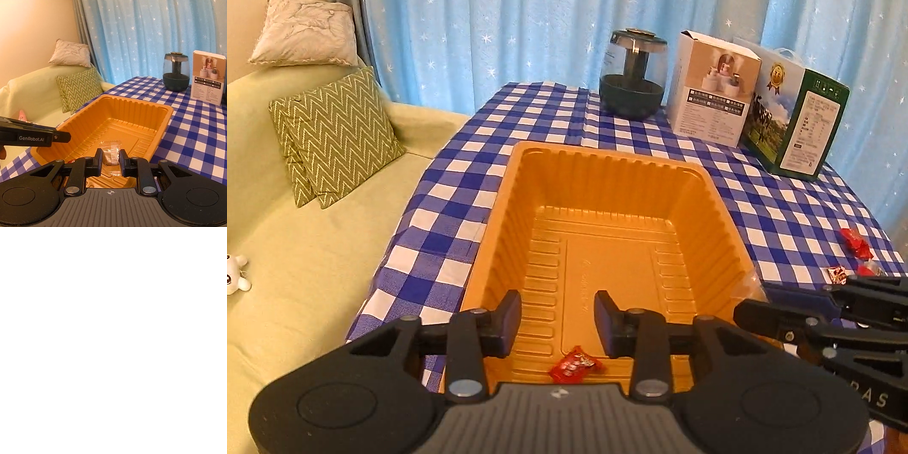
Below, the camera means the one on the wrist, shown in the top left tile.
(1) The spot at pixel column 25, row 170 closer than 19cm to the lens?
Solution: nope
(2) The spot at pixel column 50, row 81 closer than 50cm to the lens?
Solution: nope
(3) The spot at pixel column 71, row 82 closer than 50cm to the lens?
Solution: nope
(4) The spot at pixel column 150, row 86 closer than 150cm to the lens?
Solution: yep
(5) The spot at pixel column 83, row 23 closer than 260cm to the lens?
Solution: yep
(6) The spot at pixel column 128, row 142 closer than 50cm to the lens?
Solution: yep
